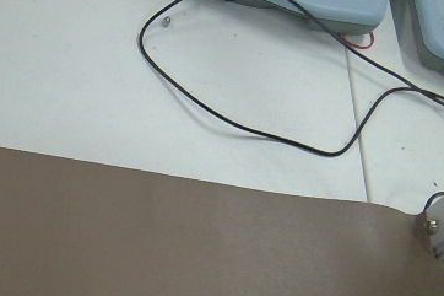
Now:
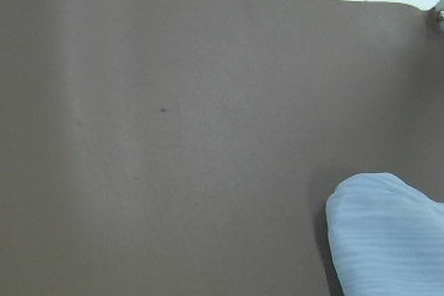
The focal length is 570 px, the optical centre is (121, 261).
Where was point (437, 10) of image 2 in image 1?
[427, 218]
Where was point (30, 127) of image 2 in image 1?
out of view
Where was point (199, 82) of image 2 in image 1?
out of view
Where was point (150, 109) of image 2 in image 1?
out of view
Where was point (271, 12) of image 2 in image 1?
[182, 208]
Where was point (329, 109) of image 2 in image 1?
out of view
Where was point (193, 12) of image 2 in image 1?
[66, 204]
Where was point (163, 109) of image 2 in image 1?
out of view
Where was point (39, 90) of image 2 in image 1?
out of view
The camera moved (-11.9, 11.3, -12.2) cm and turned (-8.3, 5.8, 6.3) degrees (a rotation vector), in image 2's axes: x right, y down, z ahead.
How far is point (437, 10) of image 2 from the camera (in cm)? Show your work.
Same point in image 1: (427, 218)
Lens distortion: small
Without the rotation = (427, 218) rotated by (8.3, -5.8, -6.3) degrees = (352, 108)
Parallax in y = 108 - 10 = 98 px
Pixels from centre = 108 - 261 = -153 px
Depth = (focal length * move down - pixels from centre * move ahead) / parallax = (570 * 11.3 - (-153) * (-12.2)) / 98 = (6441 - 1866.6) / 98 = 4574.4 / 98 = 46.7 cm
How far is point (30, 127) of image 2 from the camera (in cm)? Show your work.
Same point in image 1: out of view, so can't triangulate
Depth ≈ 35.5 cm
